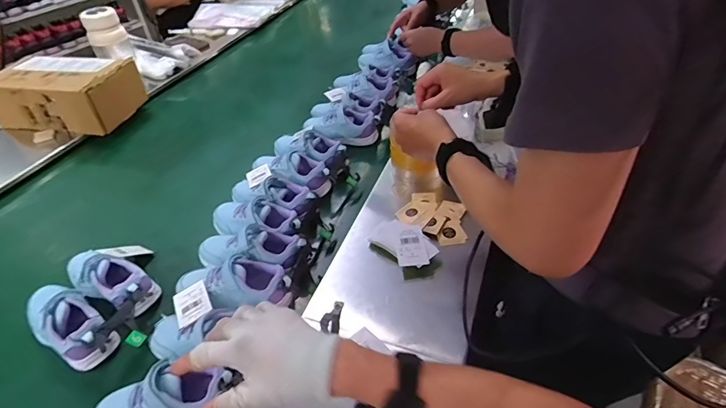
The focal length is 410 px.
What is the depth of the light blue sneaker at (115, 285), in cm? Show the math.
Edge pixels: (69, 261), (157, 300)
Actual size across the line of sight ~ 15.5 cm
Apparent size = sqrt((157 - 69)**2 + (300 - 261)**2) = 96 px
Depth = focal length * actual size / apparent size = 410 * 15.5 / 96 = 66.2 cm
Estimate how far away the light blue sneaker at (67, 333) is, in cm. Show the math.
Edge pixels: (36, 291), (102, 362)
Actual size across the line of sight ~ 14.4 cm
Apparent size = sqrt((102 - 36)**2 + (362 - 291)**2) = 97 px
Depth = focal length * actual size / apparent size = 410 * 14.4 / 97 = 60.9 cm
